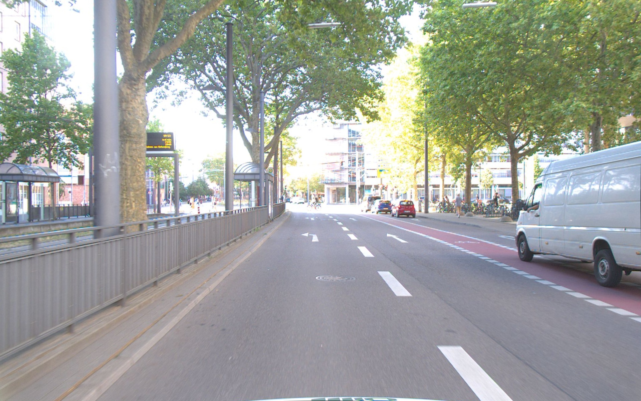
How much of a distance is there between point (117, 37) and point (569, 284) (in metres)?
8.82

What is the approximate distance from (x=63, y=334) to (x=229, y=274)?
5.45 meters

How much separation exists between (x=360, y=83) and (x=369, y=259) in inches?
1057

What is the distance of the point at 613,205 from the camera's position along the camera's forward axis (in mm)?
10062

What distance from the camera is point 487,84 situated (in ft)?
85.4

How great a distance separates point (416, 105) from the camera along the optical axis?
2007 inches

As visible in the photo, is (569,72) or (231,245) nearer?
(231,245)

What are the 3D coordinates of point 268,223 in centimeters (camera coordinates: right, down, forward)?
(-307, 133, 2910)

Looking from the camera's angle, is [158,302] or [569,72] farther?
[569,72]

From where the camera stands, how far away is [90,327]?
547 cm

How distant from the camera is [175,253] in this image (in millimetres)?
9063

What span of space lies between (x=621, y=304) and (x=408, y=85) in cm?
5257

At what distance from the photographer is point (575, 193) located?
11.6 metres

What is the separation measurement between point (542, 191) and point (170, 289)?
9.49m

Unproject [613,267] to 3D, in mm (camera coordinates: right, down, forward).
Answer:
(5370, 1248, 10059)

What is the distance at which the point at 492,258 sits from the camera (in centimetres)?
1460

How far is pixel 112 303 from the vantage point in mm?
6088

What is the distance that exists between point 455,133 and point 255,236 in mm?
26317

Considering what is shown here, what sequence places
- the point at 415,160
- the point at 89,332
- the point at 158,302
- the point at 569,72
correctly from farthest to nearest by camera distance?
1. the point at 415,160
2. the point at 569,72
3. the point at 158,302
4. the point at 89,332

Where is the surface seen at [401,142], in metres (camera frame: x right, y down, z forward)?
(8.31, -5.69, 59.06)

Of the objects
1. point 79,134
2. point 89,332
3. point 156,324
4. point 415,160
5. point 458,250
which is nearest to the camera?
point 89,332

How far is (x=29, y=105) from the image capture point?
3395cm

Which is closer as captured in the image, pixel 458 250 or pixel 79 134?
pixel 458 250
